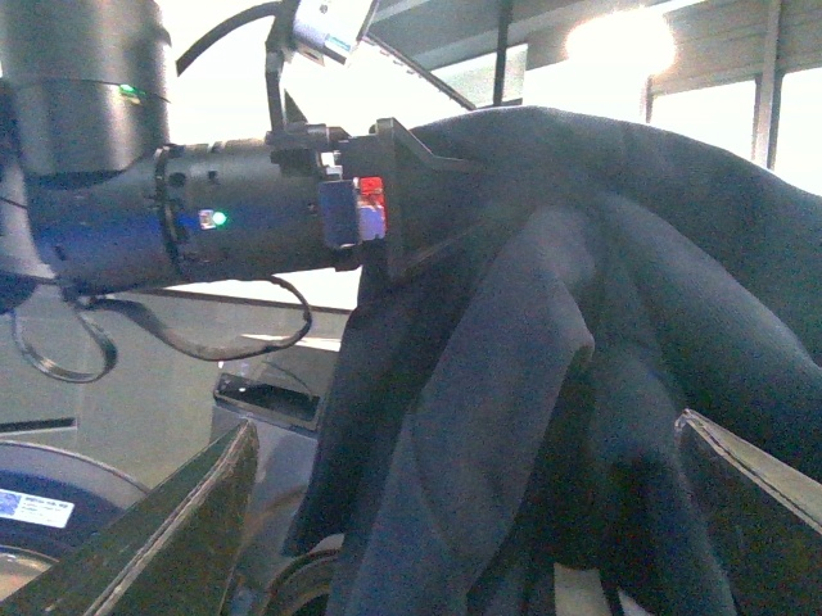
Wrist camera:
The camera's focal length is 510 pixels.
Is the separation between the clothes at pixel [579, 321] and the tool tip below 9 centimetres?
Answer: yes
